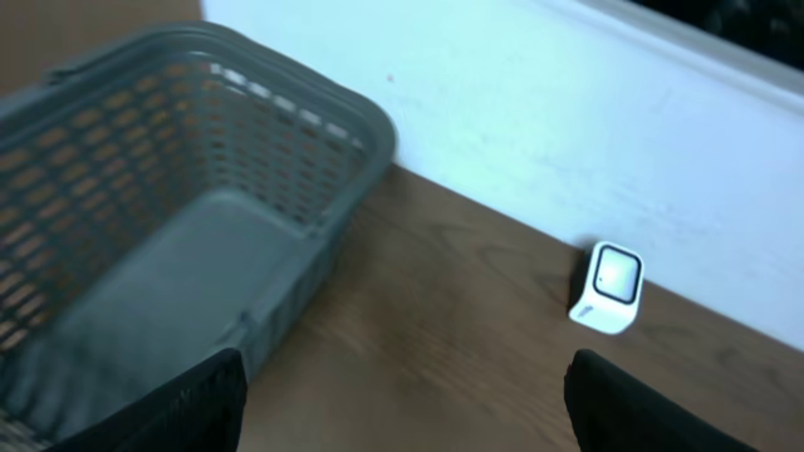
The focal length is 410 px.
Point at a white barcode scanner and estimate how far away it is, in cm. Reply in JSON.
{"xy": [607, 278], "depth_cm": 63.9}
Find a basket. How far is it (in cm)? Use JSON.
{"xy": [196, 158], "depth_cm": 57.3}
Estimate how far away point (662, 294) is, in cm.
74.0
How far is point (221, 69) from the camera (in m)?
0.47
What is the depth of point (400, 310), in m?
0.61
